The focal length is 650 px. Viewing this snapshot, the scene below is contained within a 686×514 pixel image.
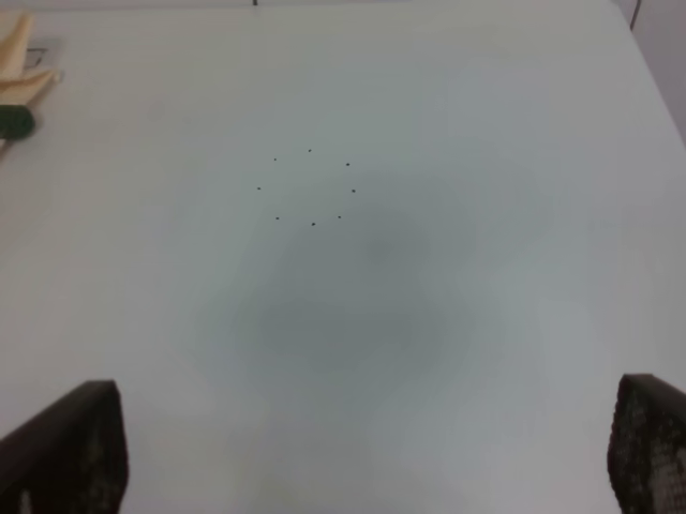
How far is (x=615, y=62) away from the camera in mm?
628

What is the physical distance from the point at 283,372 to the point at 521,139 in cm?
29.3

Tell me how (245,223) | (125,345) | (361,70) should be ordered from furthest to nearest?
(361,70) → (245,223) → (125,345)

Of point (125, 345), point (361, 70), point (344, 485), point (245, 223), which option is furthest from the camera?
point (361, 70)

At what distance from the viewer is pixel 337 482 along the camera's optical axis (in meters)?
0.358

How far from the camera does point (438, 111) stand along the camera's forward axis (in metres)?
0.577

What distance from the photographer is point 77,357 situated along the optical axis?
0.410m

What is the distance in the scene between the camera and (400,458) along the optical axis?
0.366m

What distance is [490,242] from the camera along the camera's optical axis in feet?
1.558

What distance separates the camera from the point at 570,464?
0.365 metres

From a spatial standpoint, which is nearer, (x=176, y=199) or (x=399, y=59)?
(x=176, y=199)

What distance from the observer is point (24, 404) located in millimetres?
389

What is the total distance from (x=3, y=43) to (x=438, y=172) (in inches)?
16.87

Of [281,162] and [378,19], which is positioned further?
[378,19]

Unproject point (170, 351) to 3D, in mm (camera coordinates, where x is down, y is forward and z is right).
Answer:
(59, 413, -110)

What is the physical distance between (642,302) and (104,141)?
432mm

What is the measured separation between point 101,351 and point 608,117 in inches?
17.80

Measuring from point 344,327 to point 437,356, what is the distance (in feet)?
0.206

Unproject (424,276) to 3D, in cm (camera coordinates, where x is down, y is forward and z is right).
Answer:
(1.3, 45.4, 5.5)

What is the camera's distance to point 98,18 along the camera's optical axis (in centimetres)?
67.9

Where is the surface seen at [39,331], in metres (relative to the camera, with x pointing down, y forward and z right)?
(0.047, 0.422, -0.196)

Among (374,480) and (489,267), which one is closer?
(374,480)

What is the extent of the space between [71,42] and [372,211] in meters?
0.373
